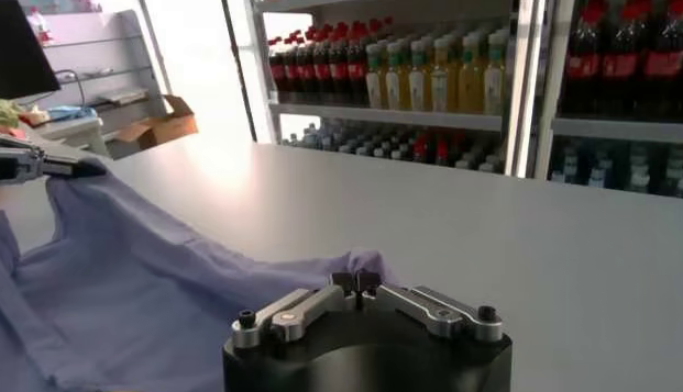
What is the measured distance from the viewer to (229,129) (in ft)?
9.133

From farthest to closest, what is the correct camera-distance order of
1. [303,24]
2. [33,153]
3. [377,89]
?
[303,24]
[377,89]
[33,153]

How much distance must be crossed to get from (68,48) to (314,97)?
8.535ft

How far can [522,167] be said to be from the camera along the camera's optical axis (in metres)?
0.865

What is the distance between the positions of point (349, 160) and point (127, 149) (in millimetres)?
2714

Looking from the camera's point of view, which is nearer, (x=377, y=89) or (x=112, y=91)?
(x=377, y=89)

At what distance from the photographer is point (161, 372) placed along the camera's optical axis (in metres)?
0.277

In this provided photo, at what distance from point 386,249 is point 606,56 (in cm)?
74.2

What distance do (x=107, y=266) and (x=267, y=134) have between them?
2.143m

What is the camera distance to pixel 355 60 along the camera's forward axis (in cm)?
114.1

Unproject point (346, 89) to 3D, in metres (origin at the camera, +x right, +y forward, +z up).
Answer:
(0.019, 1.216, 0.354)

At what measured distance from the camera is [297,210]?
1.582 feet

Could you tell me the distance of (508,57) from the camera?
0.778 meters

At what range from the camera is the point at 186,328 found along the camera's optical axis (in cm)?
31.1

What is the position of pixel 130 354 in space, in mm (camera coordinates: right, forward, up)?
(-171, 293, -128)

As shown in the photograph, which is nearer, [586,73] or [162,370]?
[162,370]

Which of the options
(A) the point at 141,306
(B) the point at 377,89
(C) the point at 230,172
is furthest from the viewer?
(B) the point at 377,89

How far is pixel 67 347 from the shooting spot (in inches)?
12.04

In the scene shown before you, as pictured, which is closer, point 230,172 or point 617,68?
point 230,172

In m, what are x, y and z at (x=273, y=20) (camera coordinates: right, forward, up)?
(-0.382, 2.051, 0.986)

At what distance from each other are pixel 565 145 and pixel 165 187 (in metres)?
1.031

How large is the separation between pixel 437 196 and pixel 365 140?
93.8 cm

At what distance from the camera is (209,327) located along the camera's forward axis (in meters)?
0.309
